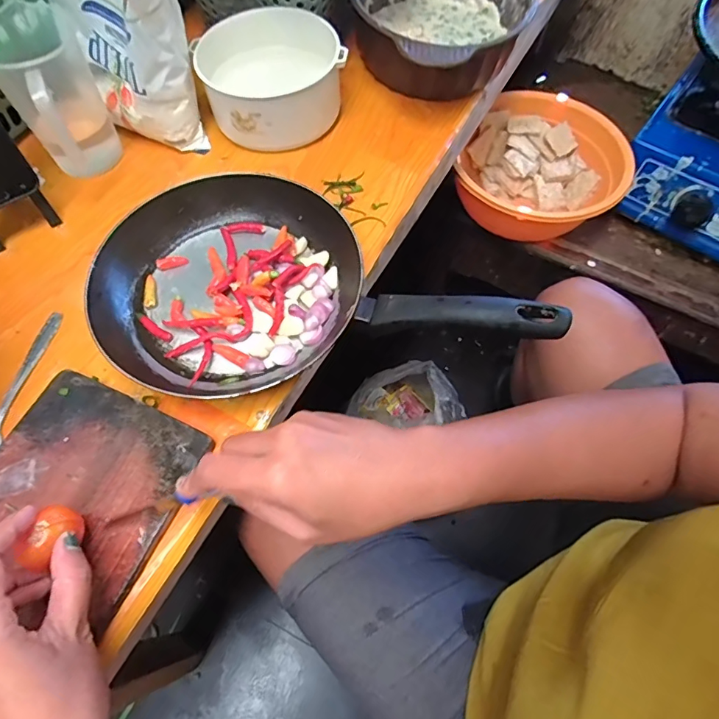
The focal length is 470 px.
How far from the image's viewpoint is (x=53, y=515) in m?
0.305

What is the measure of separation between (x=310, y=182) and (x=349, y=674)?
495mm

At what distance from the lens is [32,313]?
1.415ft

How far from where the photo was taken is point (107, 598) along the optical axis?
31.4 centimetres

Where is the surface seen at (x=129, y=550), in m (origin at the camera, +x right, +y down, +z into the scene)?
(-0.162, 0.134, 0.327)

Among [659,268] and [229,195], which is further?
[659,268]

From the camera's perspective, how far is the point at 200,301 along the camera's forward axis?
1.382 ft

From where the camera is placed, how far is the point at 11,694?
22.7cm

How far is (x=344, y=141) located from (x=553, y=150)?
0.424 m

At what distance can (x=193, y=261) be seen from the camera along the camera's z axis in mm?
452

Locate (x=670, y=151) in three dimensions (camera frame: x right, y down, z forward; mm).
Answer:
(460, -308, 699)

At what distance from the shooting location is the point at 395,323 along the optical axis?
37.6 centimetres

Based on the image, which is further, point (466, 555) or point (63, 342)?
point (466, 555)

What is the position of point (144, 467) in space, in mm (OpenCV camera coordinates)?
(-163, 81, 351)

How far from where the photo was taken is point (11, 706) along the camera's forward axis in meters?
0.226

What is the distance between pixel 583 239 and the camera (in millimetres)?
761

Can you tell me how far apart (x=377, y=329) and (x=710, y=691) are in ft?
0.932

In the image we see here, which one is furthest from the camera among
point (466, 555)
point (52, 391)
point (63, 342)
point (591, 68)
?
point (591, 68)

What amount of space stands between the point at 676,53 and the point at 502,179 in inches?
19.77

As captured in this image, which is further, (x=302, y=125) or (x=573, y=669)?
(x=302, y=125)

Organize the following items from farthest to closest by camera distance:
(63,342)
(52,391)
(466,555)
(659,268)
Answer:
(659,268)
(466,555)
(63,342)
(52,391)

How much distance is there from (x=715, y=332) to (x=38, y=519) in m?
0.865

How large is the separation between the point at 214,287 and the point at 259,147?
19.9 centimetres
